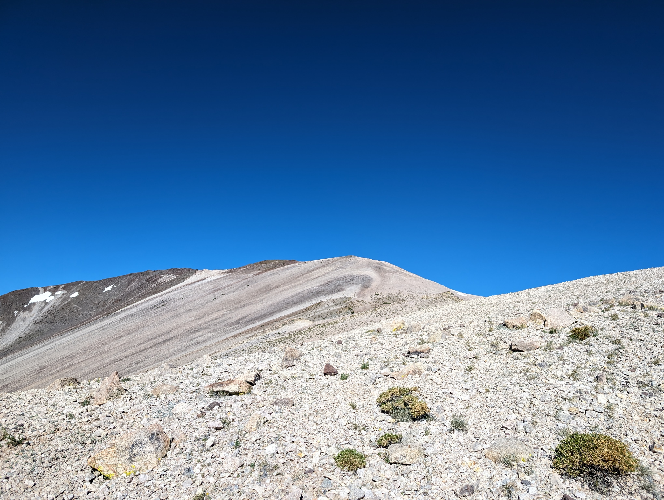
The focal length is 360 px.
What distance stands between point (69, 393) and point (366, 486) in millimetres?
13072

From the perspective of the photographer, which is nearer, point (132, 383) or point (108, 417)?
point (108, 417)

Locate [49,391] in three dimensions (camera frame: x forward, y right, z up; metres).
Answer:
(15.75, -12.31, -6.17)

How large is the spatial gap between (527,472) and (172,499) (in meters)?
9.04

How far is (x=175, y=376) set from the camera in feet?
57.2

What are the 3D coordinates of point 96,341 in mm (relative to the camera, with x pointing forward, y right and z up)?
(54875, -35674, -13892)

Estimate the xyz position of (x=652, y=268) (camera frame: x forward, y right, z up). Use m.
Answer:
(33.12, 29.33, -1.69)

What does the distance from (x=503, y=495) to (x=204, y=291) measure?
7571 cm

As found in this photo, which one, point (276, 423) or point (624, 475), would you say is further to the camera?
point (276, 423)

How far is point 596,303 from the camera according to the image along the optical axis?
72.9 feet

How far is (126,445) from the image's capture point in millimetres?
10578

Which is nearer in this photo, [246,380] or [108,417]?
[108,417]

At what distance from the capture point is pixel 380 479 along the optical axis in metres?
9.44

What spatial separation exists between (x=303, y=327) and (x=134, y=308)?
56.5m

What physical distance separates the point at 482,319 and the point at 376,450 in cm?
1443

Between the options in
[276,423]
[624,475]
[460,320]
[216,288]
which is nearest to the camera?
[624,475]

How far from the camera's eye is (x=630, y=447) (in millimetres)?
9141

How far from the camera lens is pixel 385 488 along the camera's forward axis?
9.12 metres

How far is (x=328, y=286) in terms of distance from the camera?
185 ft

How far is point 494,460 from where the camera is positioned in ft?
31.3

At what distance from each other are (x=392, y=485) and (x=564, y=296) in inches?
940

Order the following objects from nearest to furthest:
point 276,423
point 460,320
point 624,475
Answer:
1. point 624,475
2. point 276,423
3. point 460,320

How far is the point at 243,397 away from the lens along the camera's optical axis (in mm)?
14000
